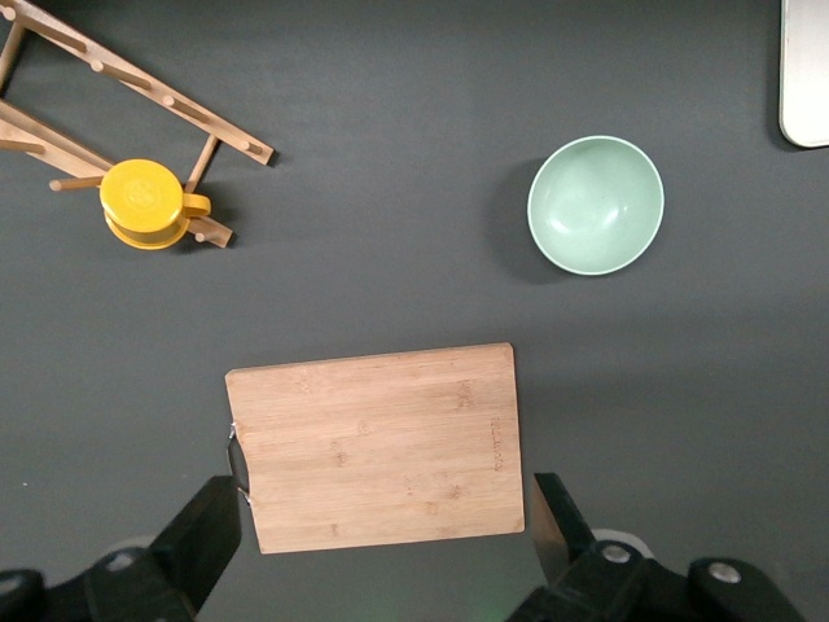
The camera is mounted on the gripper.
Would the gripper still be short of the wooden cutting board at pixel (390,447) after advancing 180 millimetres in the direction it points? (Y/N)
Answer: Y.
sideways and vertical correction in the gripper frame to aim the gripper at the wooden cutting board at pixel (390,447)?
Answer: 23 millimetres to the left, 129 millimetres down.
